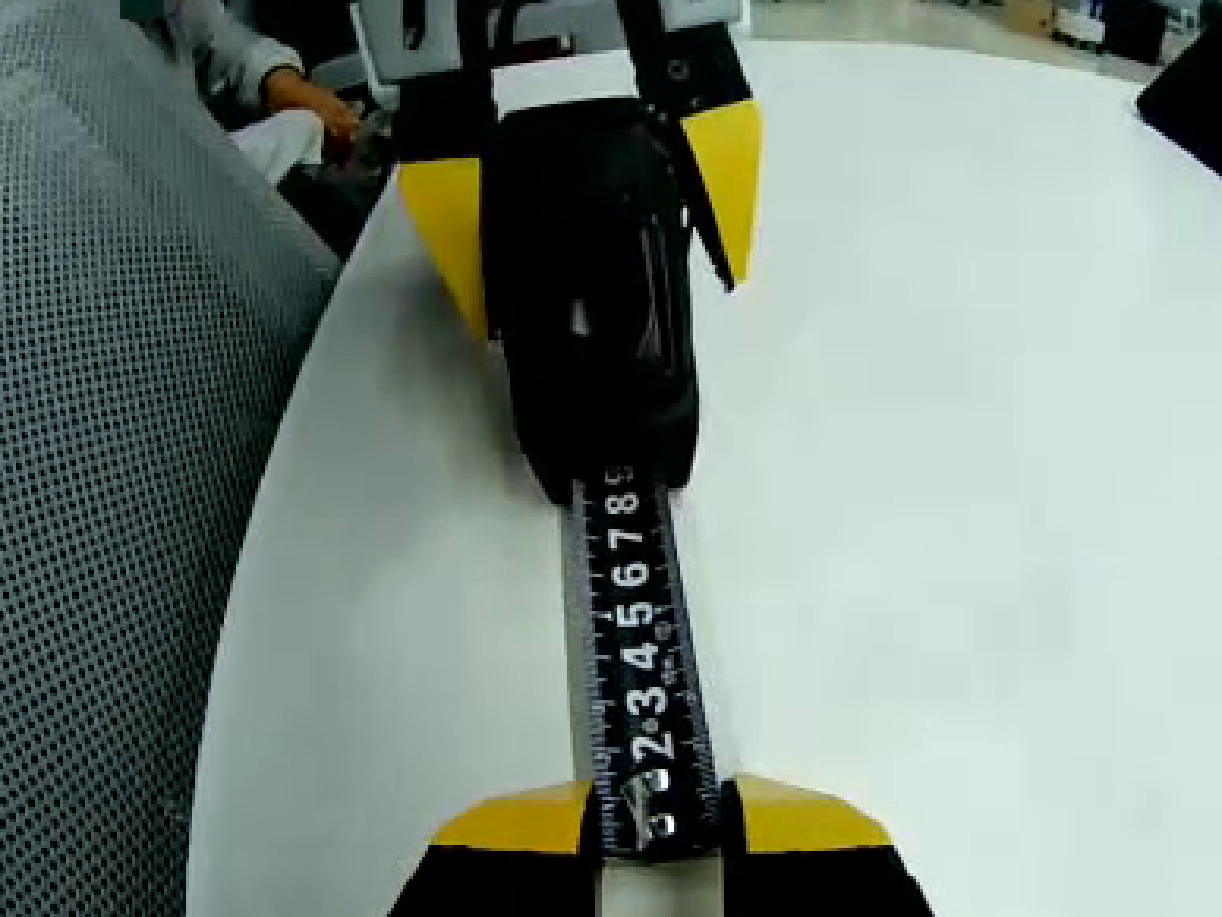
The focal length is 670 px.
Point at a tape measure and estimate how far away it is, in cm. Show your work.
Position in the image: (640, 688)
Endpoints: (582, 673), (691, 656)
Size in pixels = sqrt((691 - 582)**2 + (673 - 656)**2) = 110 px
Actual size ~ 2.2 cm
Depth = focal length * actual size / size in pixels = 670 * 2.2 / 110 = 13.4 cm
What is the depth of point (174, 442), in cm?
18.4
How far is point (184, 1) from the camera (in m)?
0.66
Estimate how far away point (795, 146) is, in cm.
30.5
